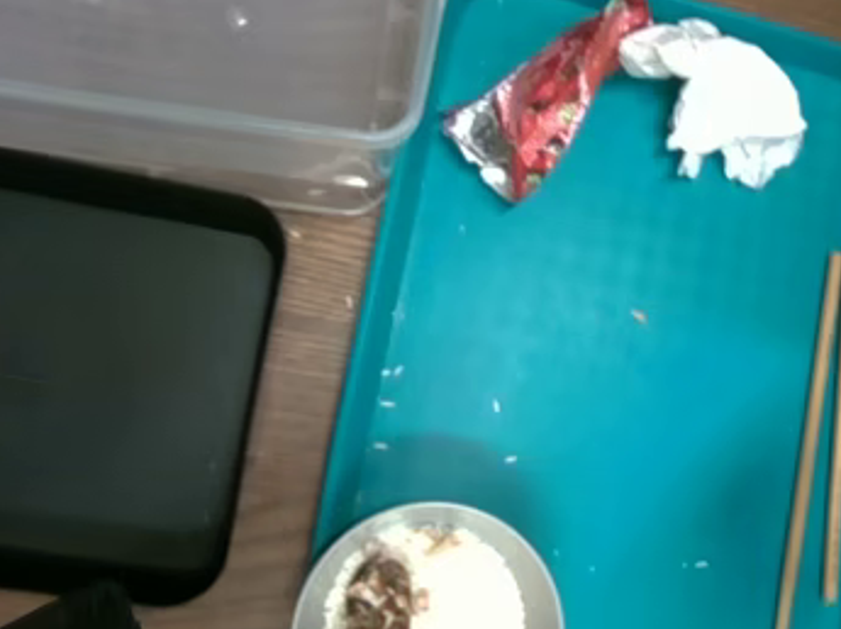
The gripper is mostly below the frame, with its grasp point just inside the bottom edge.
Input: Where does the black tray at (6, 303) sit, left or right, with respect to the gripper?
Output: left
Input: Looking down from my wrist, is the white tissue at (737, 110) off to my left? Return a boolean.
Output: false
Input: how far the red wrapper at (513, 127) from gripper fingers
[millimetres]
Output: 339
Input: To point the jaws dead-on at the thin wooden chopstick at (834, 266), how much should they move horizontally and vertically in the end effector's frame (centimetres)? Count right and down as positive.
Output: (18.1, 8.7)
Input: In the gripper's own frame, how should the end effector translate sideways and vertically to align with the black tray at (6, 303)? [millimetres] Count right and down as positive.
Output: (-242, 72)
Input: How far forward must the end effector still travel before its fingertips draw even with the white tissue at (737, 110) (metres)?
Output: 0.356
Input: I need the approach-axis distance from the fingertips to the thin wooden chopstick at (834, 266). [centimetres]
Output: 35.8
